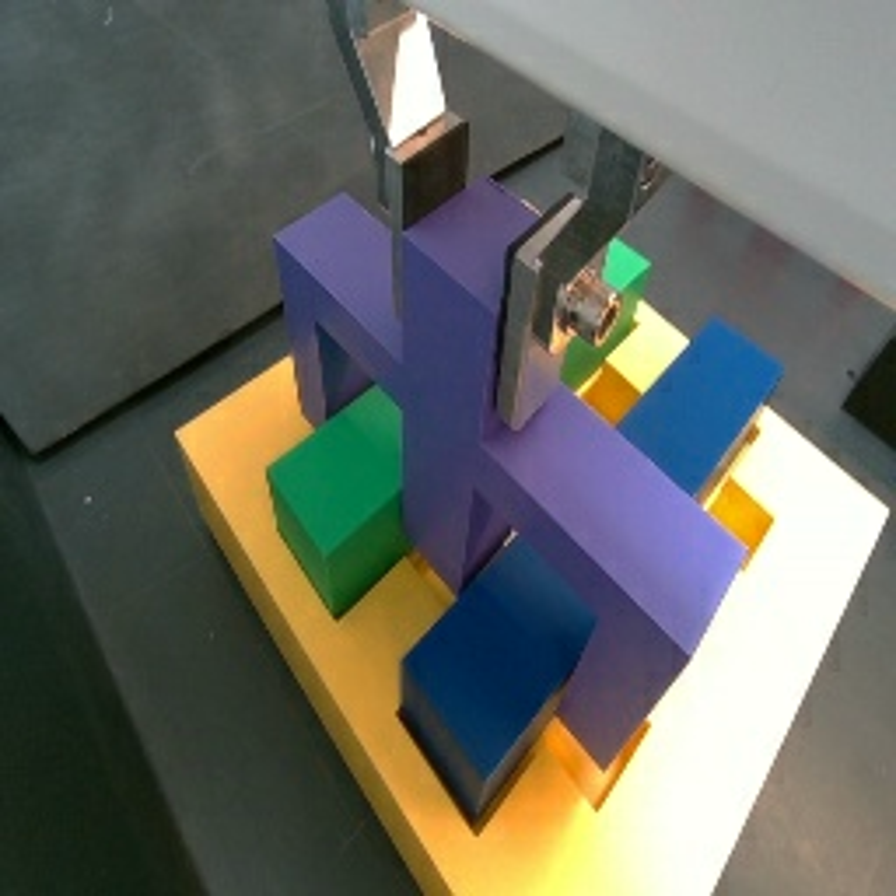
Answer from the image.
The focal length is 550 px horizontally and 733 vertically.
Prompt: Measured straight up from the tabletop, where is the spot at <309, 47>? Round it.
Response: 0.09 metres

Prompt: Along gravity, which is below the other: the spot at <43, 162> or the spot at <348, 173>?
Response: the spot at <348, 173>

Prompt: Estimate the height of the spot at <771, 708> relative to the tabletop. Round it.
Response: 0.05 metres

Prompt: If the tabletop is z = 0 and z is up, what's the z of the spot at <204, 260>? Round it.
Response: 0.03 metres

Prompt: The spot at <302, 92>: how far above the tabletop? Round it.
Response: 0.07 metres

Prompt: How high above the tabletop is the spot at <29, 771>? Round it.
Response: 0.08 metres

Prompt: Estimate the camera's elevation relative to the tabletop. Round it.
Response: 0.24 metres

